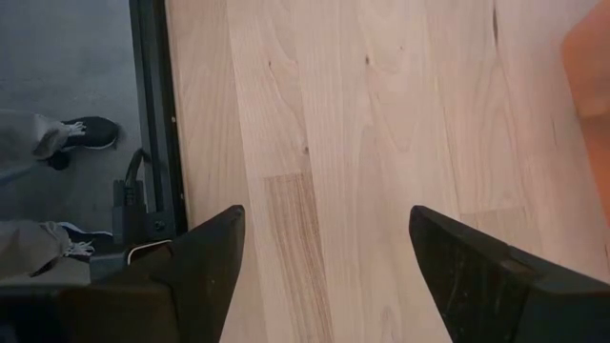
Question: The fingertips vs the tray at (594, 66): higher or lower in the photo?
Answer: lower

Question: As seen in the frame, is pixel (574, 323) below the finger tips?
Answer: yes

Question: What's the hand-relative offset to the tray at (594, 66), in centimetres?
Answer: 15 cm to the right, 5 cm up, 8 cm forward

